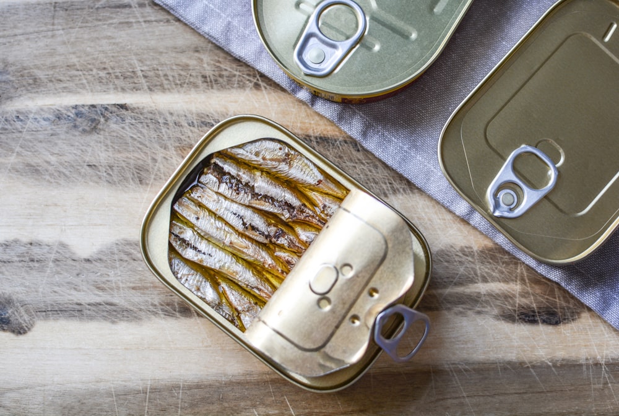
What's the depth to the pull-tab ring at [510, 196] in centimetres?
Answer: 23.2 centimeters.
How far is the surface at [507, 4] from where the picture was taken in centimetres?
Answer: 25.3 centimeters.
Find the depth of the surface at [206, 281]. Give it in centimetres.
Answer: 23.6 centimeters.
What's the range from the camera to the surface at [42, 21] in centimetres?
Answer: 26.5 centimeters.
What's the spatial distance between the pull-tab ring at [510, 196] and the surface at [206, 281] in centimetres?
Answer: 12.0 centimeters.
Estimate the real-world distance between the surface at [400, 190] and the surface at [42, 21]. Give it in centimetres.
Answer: 17.0 centimeters.
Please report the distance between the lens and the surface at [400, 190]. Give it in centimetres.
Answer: 25.7 centimeters.
